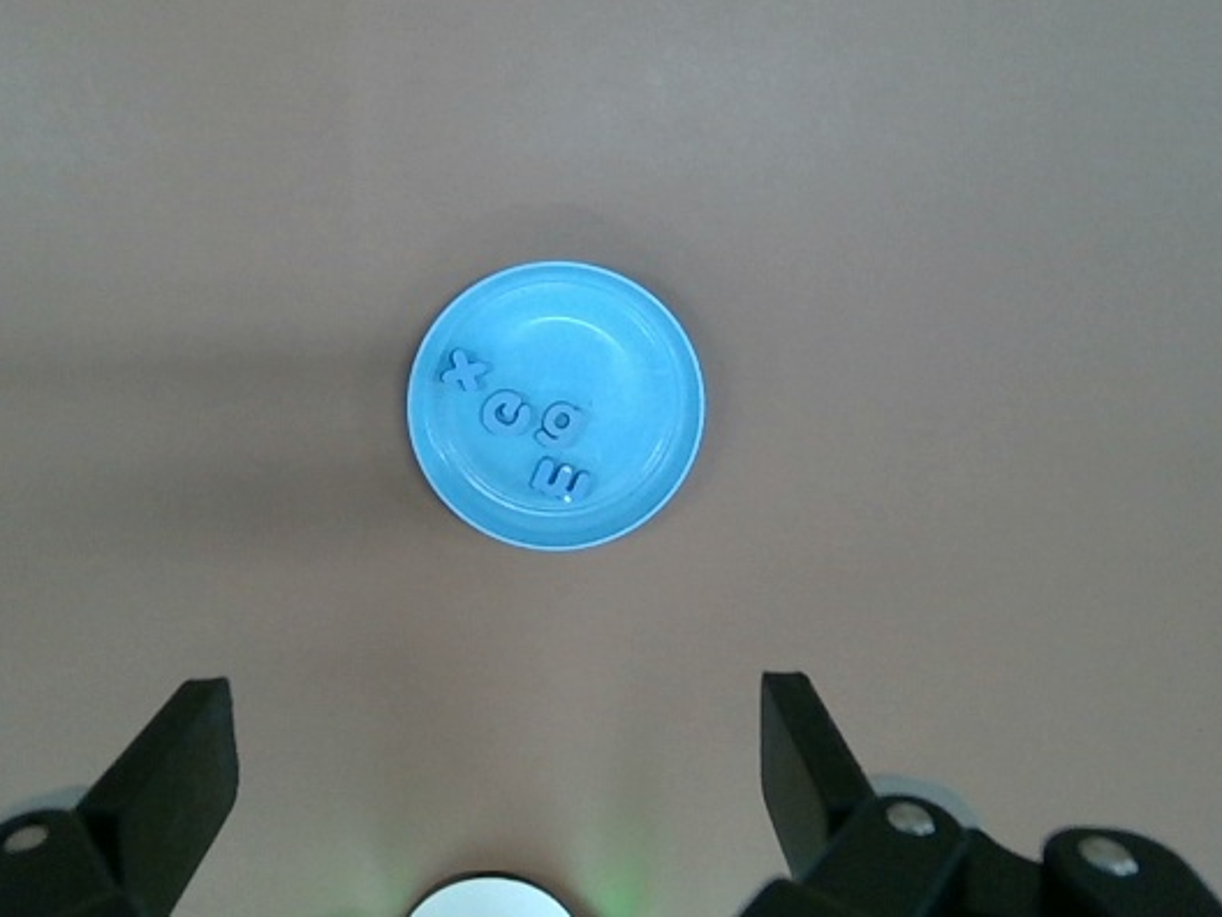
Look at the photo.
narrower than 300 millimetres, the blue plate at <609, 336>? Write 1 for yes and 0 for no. 1
